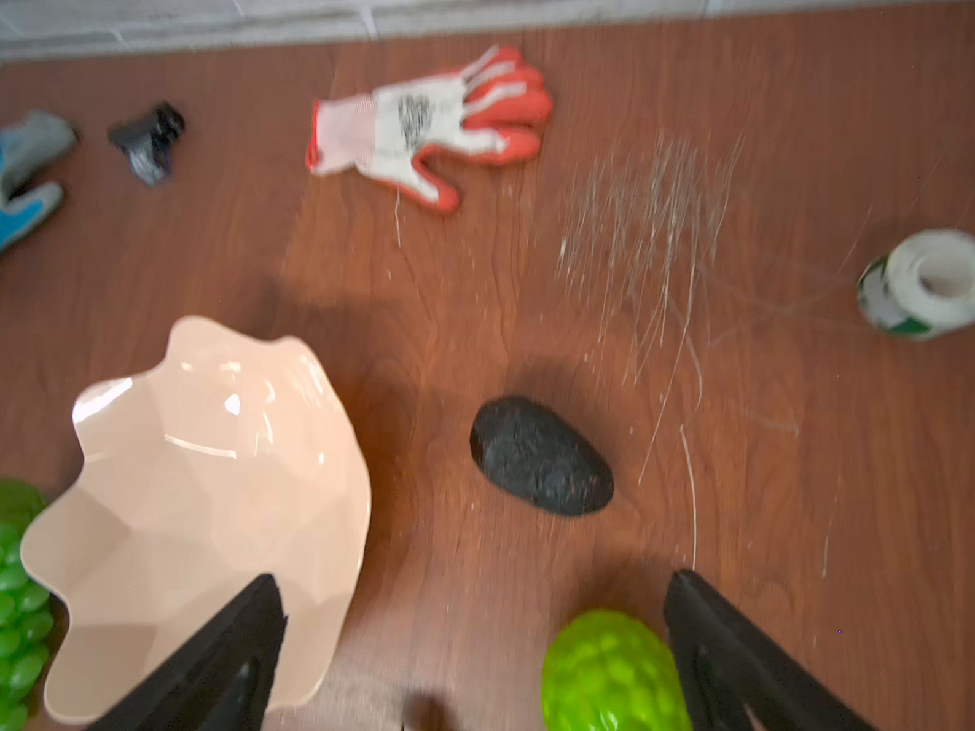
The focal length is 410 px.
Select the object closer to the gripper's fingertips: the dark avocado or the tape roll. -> The dark avocado
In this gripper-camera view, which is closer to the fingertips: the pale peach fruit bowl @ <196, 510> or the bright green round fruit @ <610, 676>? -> The bright green round fruit
